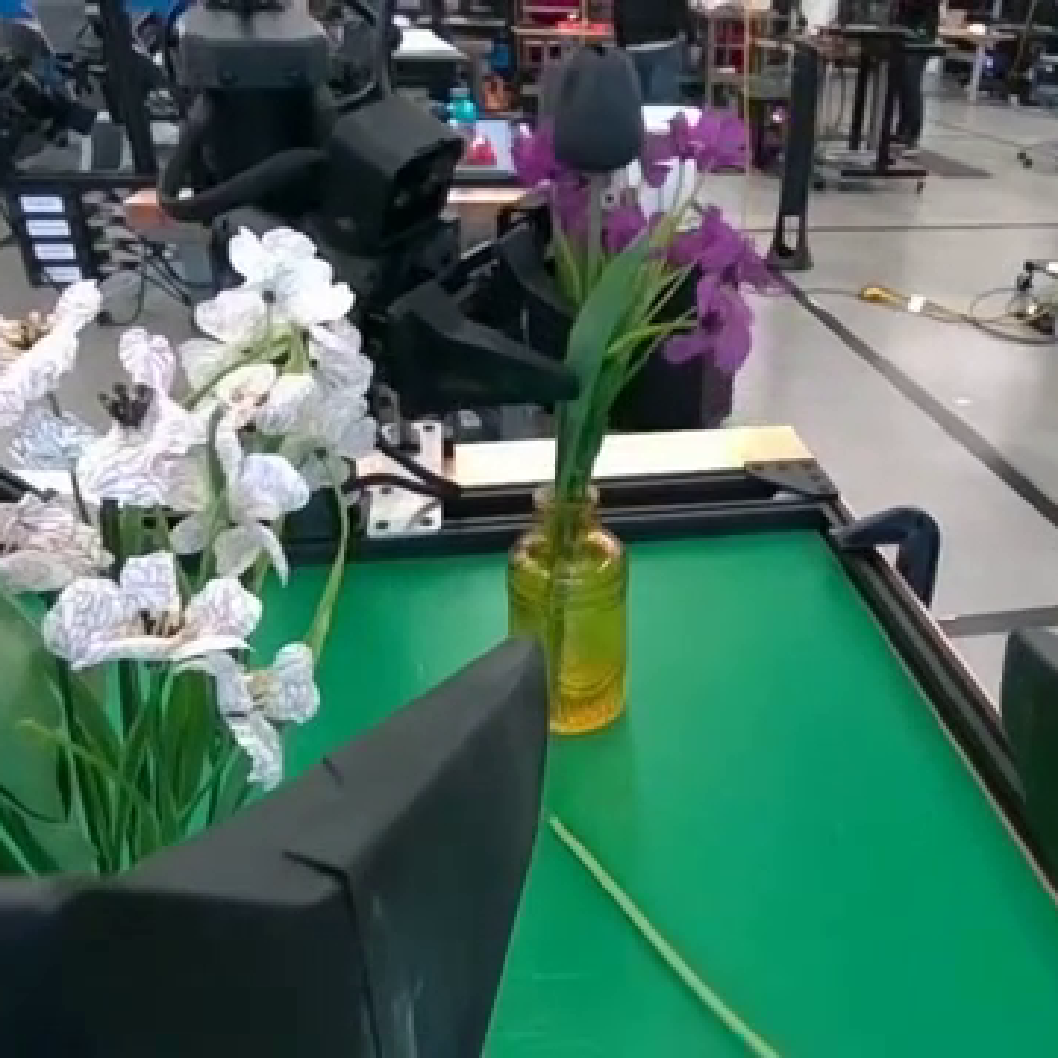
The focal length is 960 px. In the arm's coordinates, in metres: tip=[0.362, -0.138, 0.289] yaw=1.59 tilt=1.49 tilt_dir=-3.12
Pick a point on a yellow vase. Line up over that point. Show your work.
Yellow vase: at (565, 601)
Where the gripper would land: below the picture
Offset right in the picture ≈ -0.054 m
Offset up in the picture ≈ 0.333 m
Picture right, in the arm's axes = (cos(yaw), sin(yaw)) = (cos(1.59), sin(1.59)) = (-0.019, 1.000)
Picture up, in the arm's axes = (-sin(yaw), cos(yaw)) = (-1.000, -0.019)
Move = offset right * picture right + offset up * picture up = -0.054 * (-0.019, 1.000) + 0.333 * (-1.000, -0.019) = (-0.332, -0.060) m
New position = tip + move = (0.362, -0.138) + (-0.332, -0.060) = (0.030, -0.198) m
Distance to move = sqrt((-0.332)^2 + (-0.060)^2) = 0.337 m
Already lined up (within 0.02 m)? 0.337 >= 0.02, so no
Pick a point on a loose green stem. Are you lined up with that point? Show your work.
Loose green stem: at (650, 938)
Where the gripper would land: below the picture
Offset right in the picture ≈ -0.004 m
Offset up in the picture ≈ 0.205 m
Picture right, in the arm's axes = (cos(yaw), sin(yaw)) = (cos(1.59), sin(1.59)) = (-0.019, 1.000)
Picture up, in the arm's axes = (-sin(yaw), cos(yaw)) = (-1.000, -0.019)
Move = offset right * picture right + offset up * picture up = -0.004 * (-0.019, 1.000) + 0.205 * (-1.000, -0.019) = (-0.205, -0.008) m
New position = tip + move = (0.362, -0.138) + (-0.205, -0.008) = (0.157, -0.146) m
Distance to move = sqrt((-0.205)^2 + (-0.008)^2) = 0.205 m
Lined up (within 0.02 m)? 0.205 >= 0.02, so no
